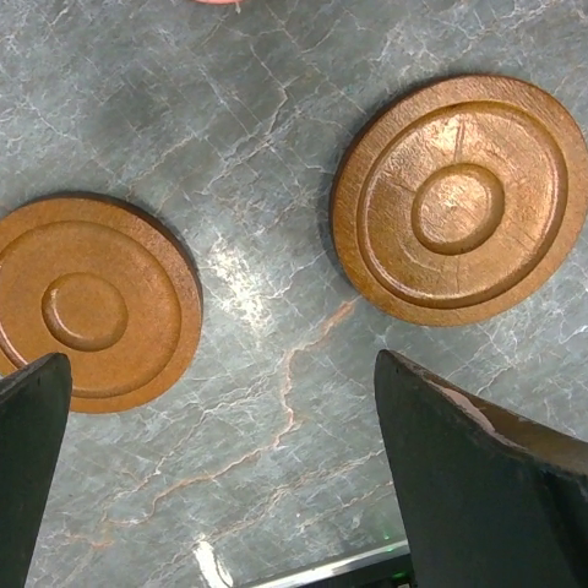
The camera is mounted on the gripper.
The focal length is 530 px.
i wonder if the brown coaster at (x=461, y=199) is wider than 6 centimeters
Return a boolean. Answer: true
